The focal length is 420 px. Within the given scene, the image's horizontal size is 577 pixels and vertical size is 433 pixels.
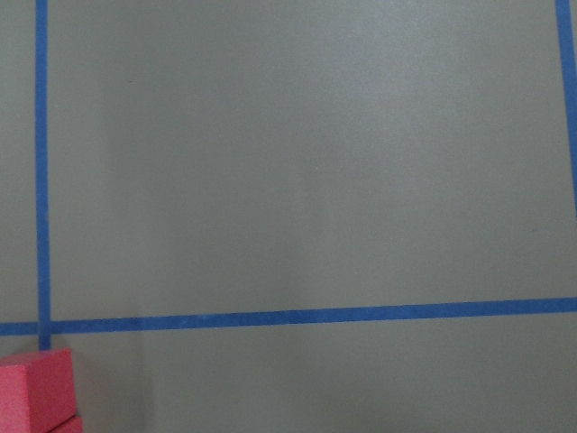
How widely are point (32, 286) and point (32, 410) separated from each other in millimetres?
95

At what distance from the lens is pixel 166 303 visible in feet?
1.017

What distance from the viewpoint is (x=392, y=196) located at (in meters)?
0.302

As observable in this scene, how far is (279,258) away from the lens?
306 mm

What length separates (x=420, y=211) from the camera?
0.983ft

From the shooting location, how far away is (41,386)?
0.906 ft

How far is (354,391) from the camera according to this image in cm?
29.4

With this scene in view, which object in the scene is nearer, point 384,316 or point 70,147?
point 384,316

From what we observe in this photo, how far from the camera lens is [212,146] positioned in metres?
0.316

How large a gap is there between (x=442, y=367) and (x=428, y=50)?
0.229m

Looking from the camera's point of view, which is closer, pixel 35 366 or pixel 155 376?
pixel 35 366

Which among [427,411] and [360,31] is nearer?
[427,411]

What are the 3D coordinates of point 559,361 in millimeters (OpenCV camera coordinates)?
(186, 100, 284)

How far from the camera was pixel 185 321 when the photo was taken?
1.010 feet

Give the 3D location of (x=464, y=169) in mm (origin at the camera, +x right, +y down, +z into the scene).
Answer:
(127, -33, 299)

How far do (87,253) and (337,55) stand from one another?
242mm

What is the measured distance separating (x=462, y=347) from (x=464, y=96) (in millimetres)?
179

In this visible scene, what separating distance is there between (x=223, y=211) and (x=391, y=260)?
129 mm

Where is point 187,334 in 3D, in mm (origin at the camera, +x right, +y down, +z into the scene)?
(-75, 88, 307)

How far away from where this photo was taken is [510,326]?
0.289 metres

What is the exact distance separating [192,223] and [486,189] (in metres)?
0.215
